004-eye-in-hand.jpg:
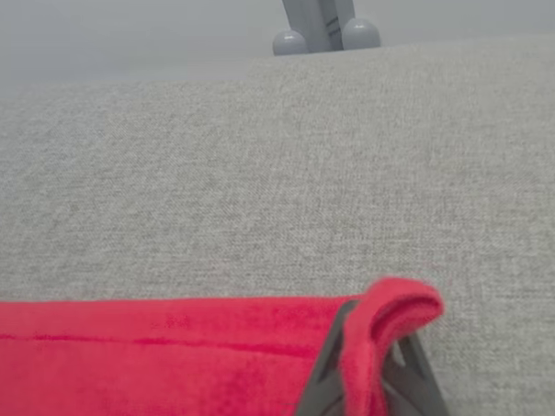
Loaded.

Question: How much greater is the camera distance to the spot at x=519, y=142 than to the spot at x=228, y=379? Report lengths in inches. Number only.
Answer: 1.4

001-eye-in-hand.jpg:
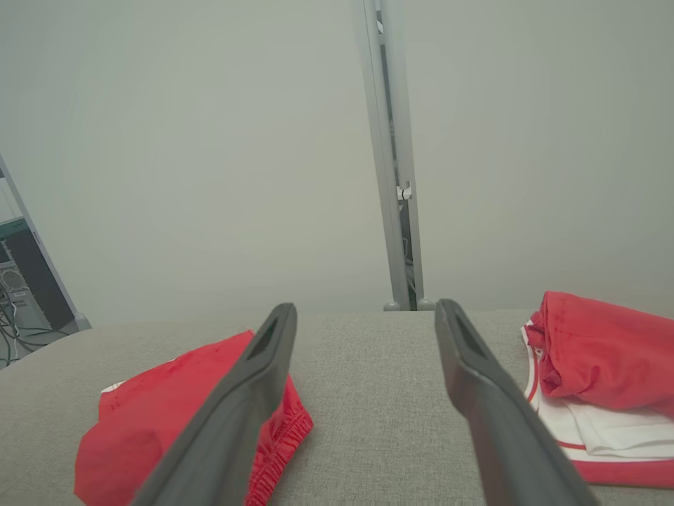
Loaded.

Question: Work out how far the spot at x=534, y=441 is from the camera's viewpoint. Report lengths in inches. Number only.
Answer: 2.3

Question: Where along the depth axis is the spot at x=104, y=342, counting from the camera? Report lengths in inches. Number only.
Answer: 21.5

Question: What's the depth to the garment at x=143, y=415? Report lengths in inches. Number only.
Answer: 9.0

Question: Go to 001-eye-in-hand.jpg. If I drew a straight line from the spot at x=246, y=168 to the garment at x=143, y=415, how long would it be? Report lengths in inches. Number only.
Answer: 23.8

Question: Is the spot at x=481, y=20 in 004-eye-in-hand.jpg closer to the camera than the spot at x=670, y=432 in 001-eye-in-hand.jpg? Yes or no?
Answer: No

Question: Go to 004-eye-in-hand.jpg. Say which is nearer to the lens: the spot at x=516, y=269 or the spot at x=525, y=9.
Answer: spot at x=516, y=269

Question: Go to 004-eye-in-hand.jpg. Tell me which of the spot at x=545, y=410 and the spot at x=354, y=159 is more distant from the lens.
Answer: spot at x=354, y=159

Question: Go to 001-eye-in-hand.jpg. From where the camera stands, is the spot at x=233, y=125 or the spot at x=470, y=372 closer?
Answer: spot at x=470, y=372

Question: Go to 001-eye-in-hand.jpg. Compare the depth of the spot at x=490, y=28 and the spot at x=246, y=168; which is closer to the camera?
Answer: spot at x=490, y=28

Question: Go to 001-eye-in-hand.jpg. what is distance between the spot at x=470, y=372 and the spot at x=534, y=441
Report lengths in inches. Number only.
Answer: 0.8

